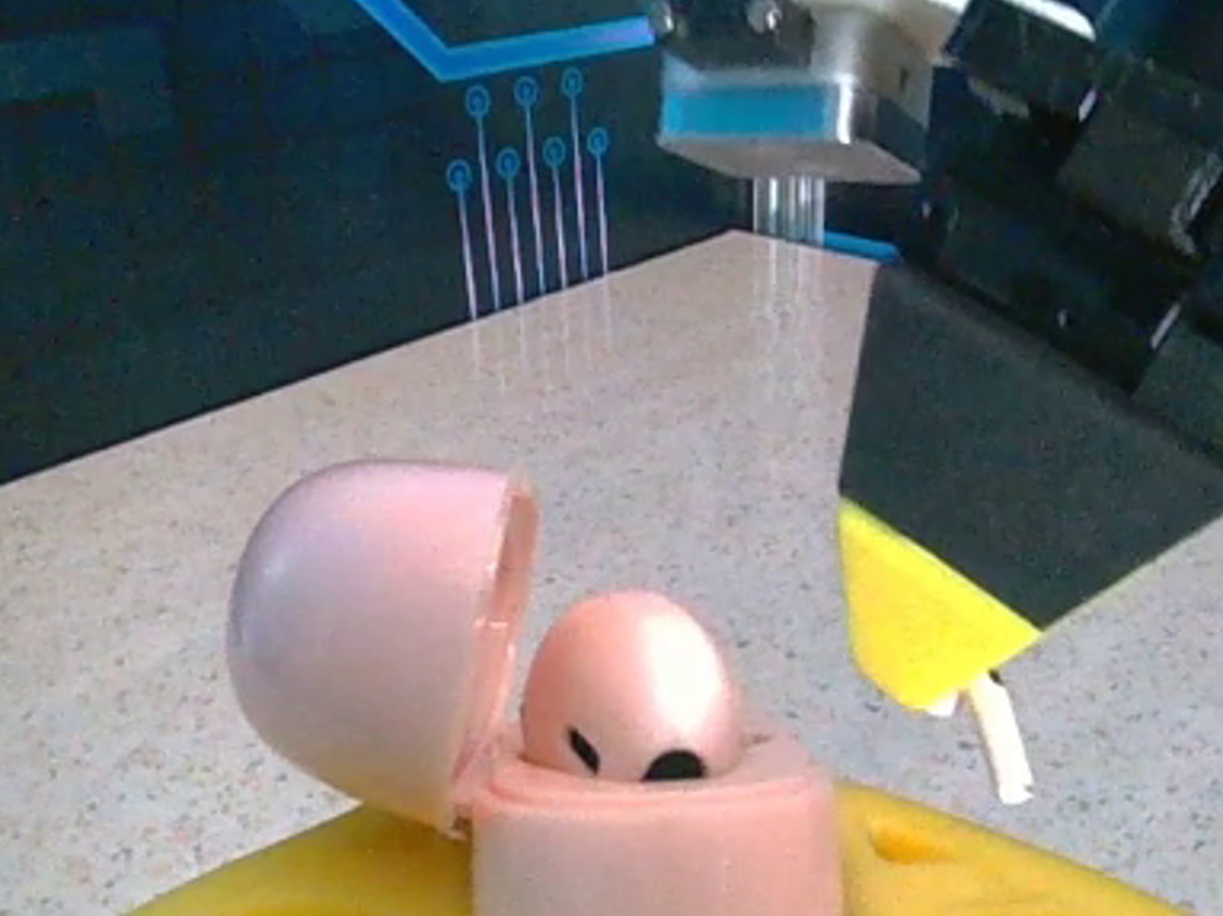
Along the camera's viewing axis, the lid is 7 centimeters out.
